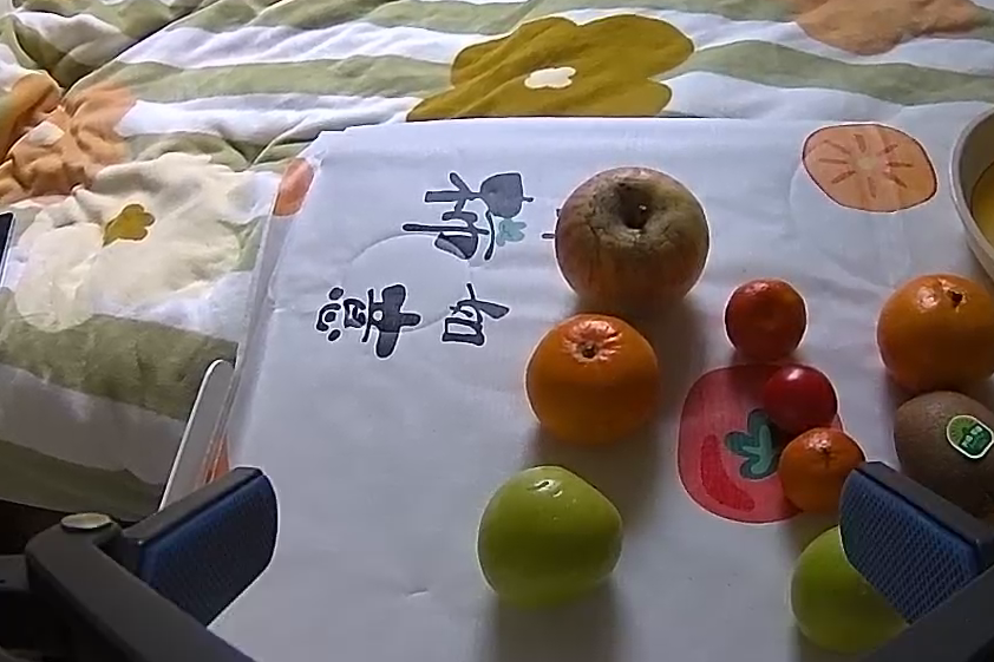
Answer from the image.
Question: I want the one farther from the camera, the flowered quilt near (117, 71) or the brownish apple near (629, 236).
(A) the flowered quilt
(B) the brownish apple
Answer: (A)

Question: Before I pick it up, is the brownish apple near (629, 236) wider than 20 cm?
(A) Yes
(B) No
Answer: (B)

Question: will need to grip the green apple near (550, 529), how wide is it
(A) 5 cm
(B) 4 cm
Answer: (A)

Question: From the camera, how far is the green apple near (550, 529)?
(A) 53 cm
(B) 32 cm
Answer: (B)

